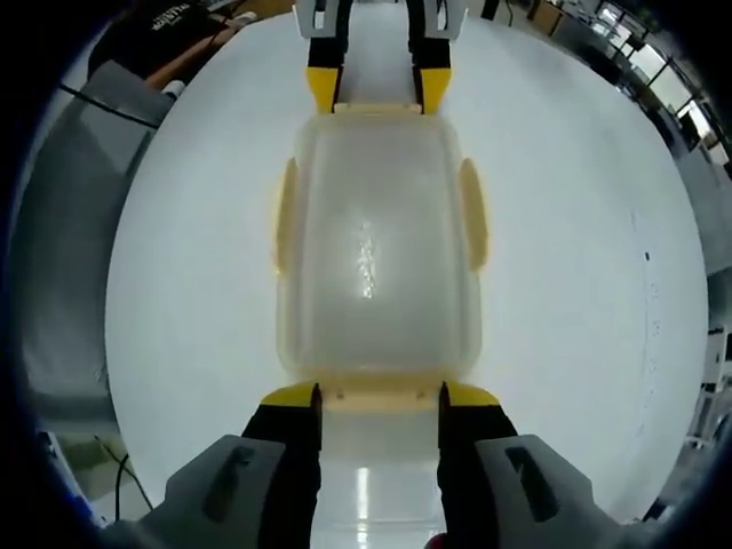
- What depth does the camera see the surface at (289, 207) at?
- Around 5.4in.
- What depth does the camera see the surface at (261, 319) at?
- Around 5.0in.
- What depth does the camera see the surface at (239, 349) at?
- Around 4.9in.
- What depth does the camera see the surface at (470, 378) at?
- Around 4.8in.
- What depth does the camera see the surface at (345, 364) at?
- Around 4.8in.
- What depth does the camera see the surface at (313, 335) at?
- Around 4.9in.
